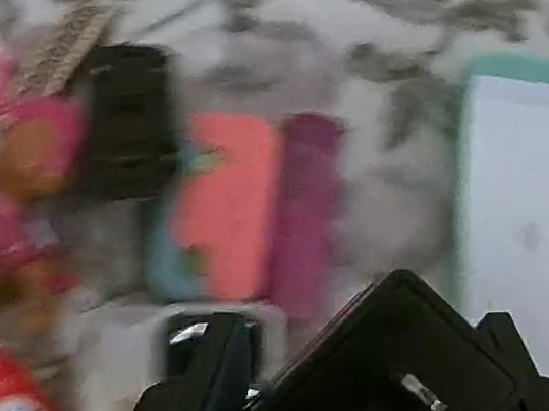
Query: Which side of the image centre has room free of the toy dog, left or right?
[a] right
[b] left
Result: [a] right
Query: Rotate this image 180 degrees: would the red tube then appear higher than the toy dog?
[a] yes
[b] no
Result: [a] yes
